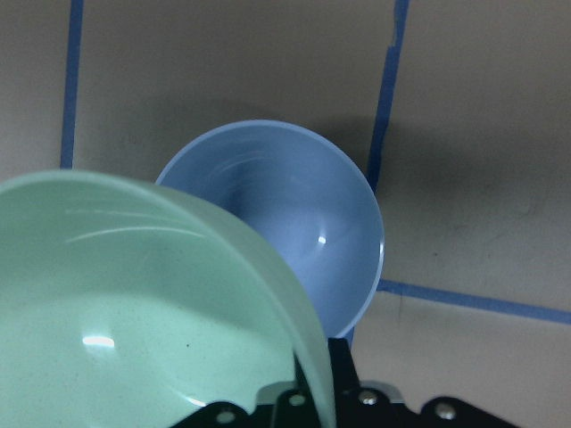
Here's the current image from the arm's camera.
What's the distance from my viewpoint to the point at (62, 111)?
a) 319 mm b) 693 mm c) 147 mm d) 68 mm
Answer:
a
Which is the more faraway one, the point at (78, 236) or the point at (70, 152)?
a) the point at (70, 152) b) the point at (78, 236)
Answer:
a
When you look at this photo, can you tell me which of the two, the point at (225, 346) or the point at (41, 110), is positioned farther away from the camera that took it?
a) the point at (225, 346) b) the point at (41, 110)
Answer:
b
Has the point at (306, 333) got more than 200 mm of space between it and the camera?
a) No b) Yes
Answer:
a
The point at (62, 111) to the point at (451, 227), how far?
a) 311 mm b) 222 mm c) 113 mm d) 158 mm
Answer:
a
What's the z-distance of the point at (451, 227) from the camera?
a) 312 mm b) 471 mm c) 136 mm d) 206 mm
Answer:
a
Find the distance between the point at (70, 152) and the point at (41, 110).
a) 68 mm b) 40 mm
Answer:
b
